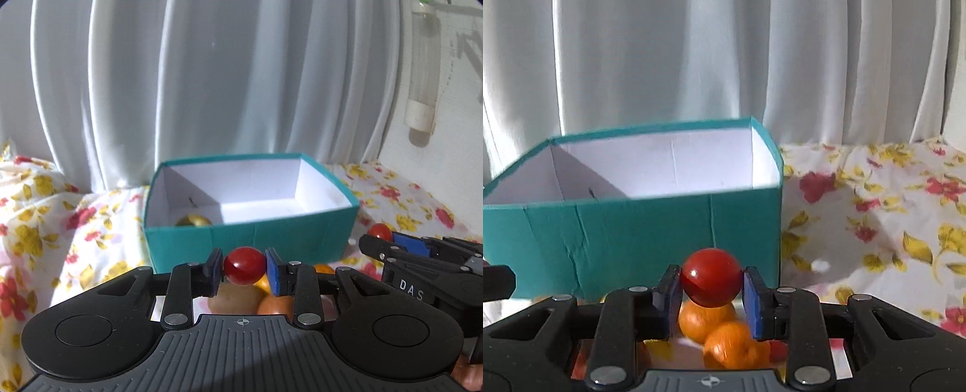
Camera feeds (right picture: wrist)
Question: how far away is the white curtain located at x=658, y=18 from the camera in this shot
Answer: 49.2 cm

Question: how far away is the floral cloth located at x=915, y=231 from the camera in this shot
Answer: 37.0 cm

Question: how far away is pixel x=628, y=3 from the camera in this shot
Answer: 46.9 cm

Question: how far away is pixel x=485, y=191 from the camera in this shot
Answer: 29.3 cm

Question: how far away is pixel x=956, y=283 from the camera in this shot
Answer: 28.5 cm

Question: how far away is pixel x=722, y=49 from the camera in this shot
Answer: 52.3 cm

